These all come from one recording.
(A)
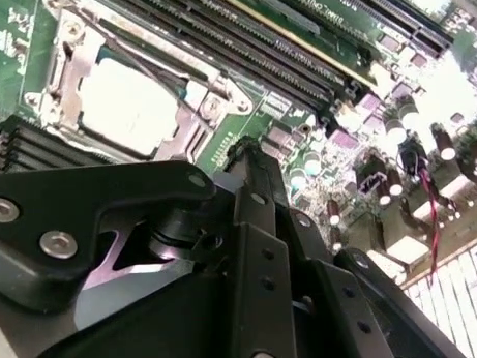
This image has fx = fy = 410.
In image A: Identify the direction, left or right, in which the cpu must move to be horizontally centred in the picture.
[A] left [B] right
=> B
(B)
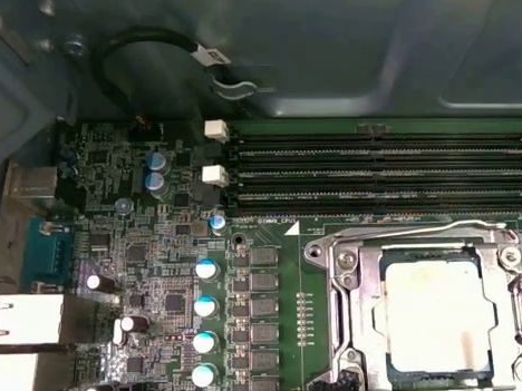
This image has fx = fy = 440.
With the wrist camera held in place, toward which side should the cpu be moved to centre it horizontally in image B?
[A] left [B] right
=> A
